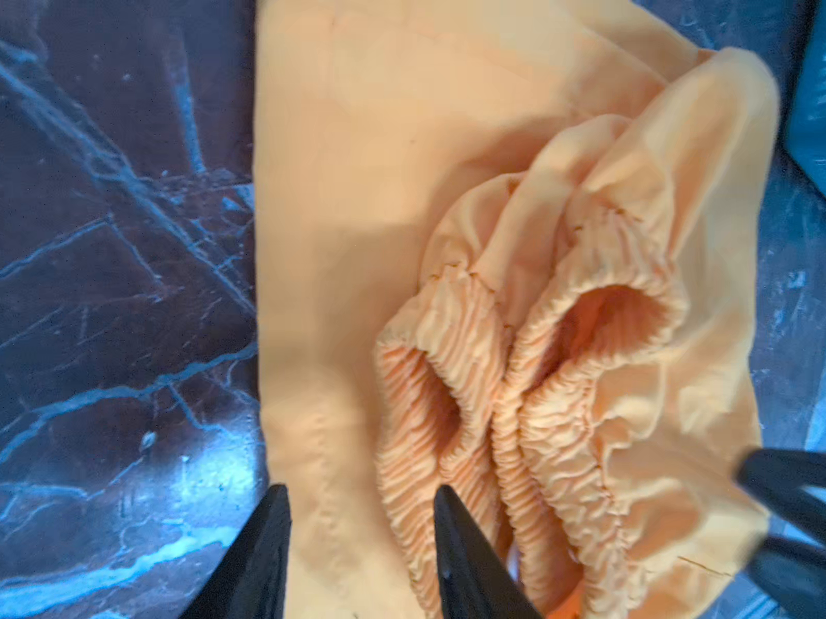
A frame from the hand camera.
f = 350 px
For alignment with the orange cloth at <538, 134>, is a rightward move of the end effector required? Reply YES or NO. YES
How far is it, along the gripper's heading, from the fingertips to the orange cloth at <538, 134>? around 3.4 inches
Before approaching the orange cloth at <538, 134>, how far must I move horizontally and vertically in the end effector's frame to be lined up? 2.7 inches right, 3.3 inches up
